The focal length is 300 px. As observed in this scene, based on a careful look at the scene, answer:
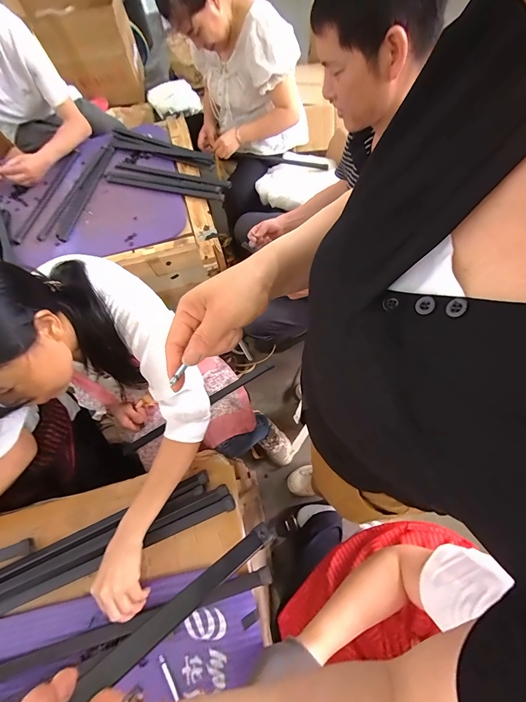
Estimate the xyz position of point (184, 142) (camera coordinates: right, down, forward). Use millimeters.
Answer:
(-298, -790, 1152)

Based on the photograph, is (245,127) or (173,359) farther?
(245,127)

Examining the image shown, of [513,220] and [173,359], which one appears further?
[173,359]

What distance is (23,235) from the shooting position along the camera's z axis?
100.3cm

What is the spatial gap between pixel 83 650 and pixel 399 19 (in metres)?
1.073

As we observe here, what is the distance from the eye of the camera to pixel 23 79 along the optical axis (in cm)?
114.1

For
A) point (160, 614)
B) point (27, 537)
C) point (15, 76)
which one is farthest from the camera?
point (15, 76)

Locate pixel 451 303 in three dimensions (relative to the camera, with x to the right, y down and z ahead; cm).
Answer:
(10.4, -2.6, 16.7)

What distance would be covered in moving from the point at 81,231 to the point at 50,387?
0.766 metres

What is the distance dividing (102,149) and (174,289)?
0.615m

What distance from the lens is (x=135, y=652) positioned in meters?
0.251

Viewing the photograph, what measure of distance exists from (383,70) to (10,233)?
1136 millimetres

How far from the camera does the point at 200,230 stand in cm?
96.0

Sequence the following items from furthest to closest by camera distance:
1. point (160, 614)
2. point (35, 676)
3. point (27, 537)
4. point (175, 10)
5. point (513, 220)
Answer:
point (175, 10) > point (27, 537) > point (35, 676) > point (160, 614) > point (513, 220)

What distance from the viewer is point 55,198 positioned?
1.070m

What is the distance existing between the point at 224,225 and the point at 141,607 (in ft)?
4.397

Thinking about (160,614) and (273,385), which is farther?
(273,385)

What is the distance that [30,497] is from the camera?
87.4cm

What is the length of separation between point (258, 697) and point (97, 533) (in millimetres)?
434

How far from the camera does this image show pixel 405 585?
0.491 meters

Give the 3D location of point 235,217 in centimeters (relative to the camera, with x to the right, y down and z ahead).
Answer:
(-11.6, -55.8, 126.5)

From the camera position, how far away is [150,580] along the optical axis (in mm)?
512

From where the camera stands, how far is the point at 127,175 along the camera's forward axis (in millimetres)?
1107
